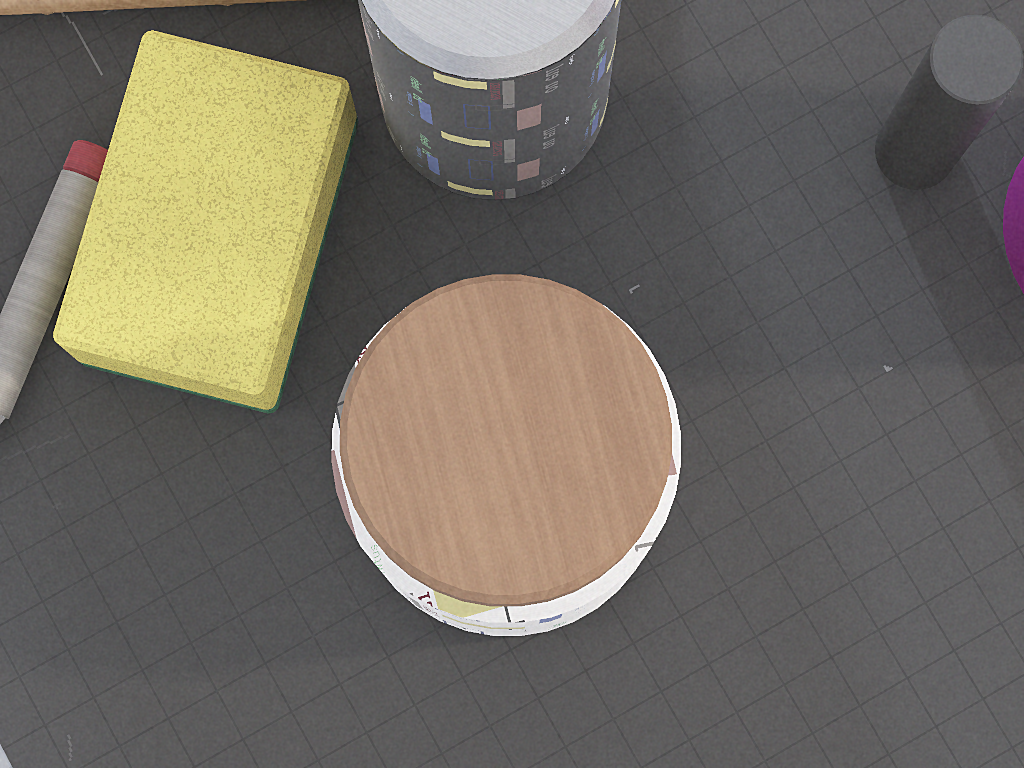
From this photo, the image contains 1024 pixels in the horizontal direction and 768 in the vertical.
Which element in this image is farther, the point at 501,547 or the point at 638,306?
the point at 638,306

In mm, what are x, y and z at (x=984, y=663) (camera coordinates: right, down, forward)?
(132, 78, 594)

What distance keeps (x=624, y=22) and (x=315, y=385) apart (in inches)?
5.52

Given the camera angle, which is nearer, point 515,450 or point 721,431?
point 515,450

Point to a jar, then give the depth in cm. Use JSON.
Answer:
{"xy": [506, 453], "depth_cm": 51.0}

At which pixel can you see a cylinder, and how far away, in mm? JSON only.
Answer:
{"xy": [948, 100], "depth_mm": 537}

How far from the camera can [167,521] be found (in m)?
0.602

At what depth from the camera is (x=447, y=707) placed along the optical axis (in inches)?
23.35

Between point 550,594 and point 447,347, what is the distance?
0.211 ft

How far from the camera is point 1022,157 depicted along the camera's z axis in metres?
0.618

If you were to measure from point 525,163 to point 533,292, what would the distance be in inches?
2.87

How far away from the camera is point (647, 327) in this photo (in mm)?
611

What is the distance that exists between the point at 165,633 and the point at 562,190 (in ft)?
0.557

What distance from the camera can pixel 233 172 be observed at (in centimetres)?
58.0

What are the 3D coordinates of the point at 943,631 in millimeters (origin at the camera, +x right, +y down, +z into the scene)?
(121, 69, 596)

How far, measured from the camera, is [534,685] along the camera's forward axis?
0.594m

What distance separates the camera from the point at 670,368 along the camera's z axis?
0.609 metres

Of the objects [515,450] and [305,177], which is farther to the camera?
[305,177]

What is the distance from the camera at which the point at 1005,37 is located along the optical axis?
0.535m
